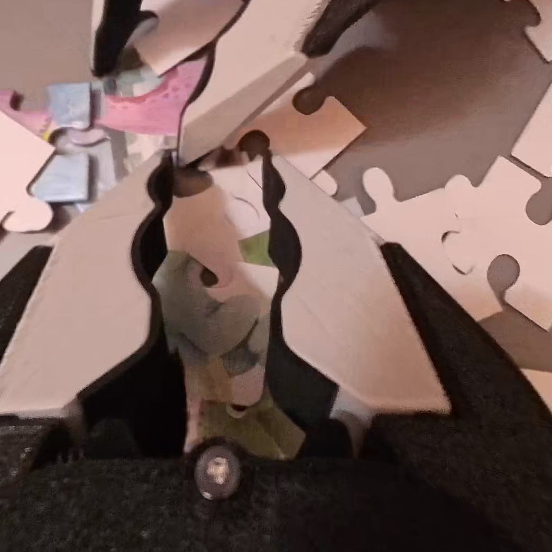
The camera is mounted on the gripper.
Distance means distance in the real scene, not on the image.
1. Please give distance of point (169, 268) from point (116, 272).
~0.067 m
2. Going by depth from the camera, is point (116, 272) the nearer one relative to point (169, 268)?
yes
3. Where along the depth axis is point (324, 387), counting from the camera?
~0.074 m
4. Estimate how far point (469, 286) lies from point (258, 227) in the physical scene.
~0.078 m
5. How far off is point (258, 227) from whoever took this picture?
~0.155 m
